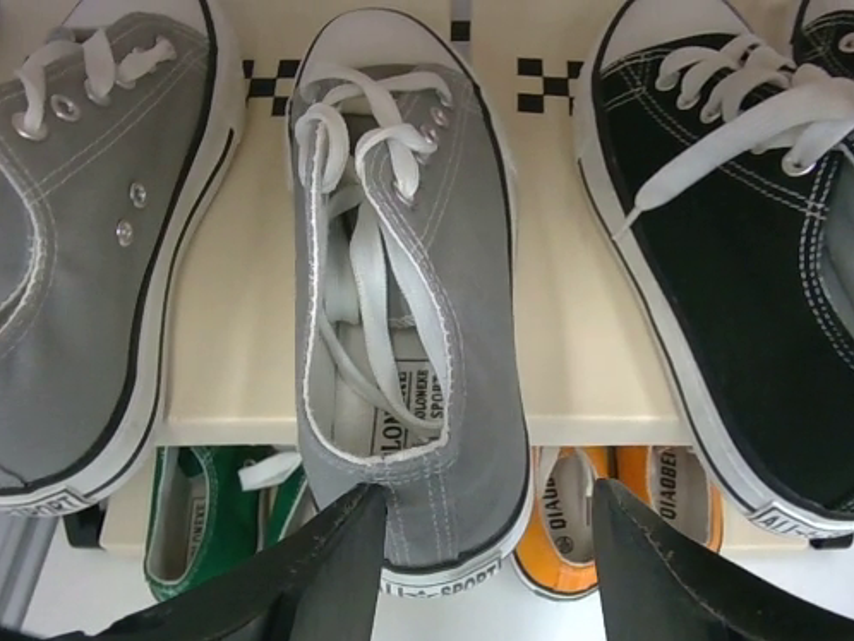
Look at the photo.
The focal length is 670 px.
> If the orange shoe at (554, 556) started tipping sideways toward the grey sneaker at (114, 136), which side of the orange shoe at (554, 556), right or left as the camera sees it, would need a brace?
Left.
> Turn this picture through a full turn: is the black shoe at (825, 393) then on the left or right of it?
Right.
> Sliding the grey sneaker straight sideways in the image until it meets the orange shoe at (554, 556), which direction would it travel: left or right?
Right.
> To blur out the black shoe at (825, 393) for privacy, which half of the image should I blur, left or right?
Right.
